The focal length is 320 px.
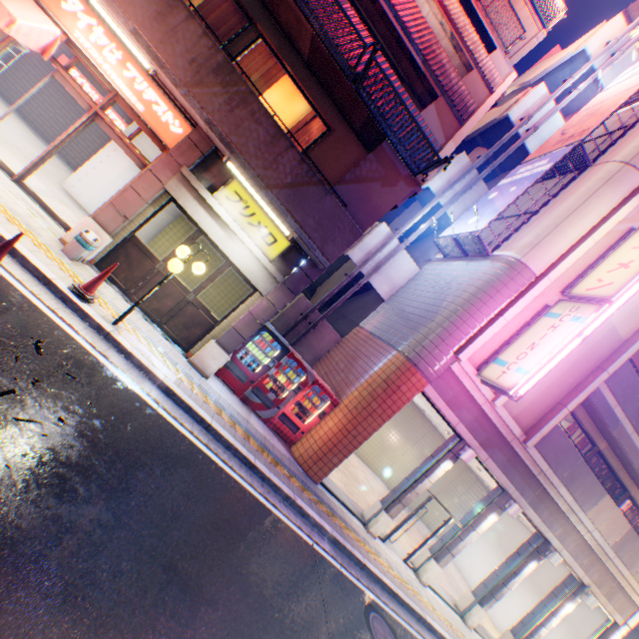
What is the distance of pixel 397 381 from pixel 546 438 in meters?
5.60

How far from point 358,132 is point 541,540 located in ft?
49.9

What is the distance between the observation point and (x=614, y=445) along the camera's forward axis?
486 inches

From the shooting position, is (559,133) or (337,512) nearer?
(337,512)

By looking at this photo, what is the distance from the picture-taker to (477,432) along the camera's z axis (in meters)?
10.2

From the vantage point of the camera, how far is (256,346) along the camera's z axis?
9.89m

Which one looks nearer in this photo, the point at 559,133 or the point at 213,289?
the point at 213,289

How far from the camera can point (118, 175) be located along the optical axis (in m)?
10.4

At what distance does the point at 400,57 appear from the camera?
31.8ft

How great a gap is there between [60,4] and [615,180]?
15.0m

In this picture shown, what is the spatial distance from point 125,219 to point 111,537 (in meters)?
6.63

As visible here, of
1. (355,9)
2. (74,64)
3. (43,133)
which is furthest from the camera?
(43,133)

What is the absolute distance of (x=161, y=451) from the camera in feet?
17.5

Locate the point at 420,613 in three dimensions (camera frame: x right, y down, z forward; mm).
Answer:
(2800, 8125, 8828)

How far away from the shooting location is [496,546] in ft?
58.3

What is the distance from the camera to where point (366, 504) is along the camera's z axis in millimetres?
12367

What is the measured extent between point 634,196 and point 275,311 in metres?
11.0

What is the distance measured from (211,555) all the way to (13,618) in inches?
97.3

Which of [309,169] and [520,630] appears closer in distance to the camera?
[309,169]

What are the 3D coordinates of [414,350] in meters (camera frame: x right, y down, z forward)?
(2.88, 0.95, 9.66)

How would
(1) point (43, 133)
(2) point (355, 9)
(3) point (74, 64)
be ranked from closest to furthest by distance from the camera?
(3) point (74, 64)
(2) point (355, 9)
(1) point (43, 133)

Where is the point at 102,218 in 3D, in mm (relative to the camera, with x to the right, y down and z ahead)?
(-5074, -2368, 7465)

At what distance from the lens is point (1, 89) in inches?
466
